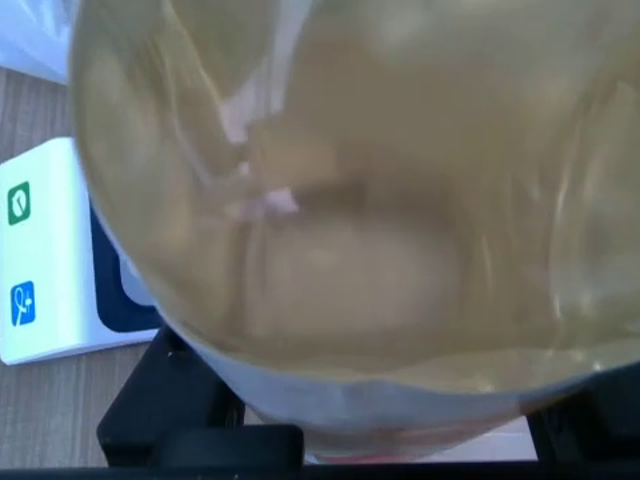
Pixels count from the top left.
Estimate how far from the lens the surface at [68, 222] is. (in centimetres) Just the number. 18.0
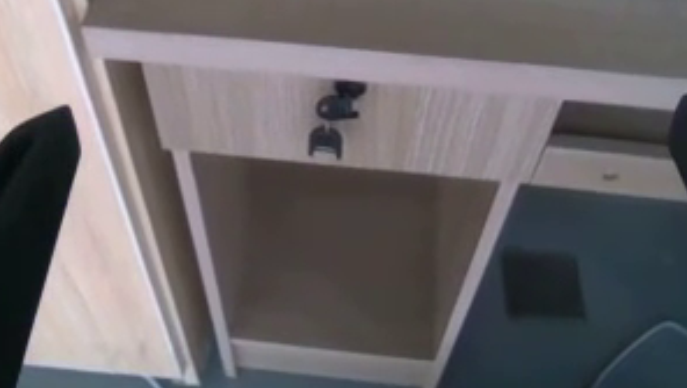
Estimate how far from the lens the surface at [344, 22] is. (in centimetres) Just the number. 47.8
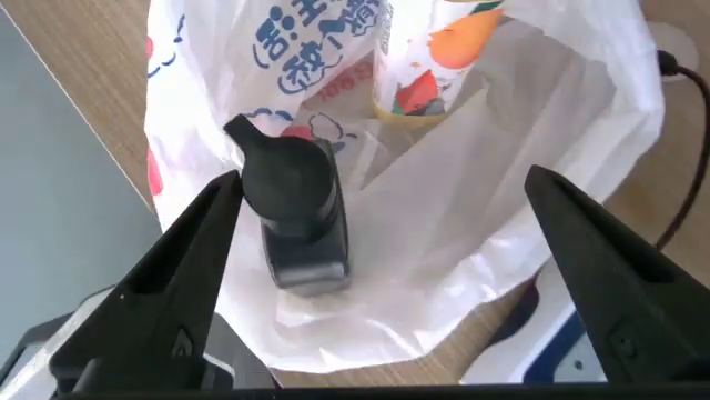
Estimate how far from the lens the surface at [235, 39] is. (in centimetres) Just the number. 22.1
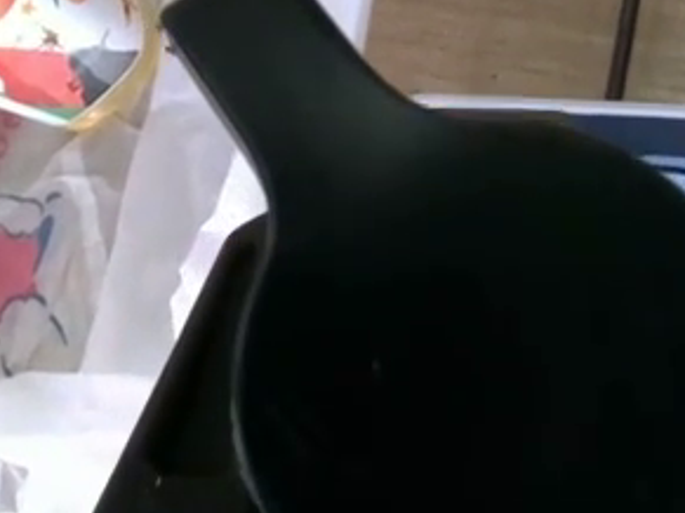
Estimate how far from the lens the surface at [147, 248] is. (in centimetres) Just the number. 28.5
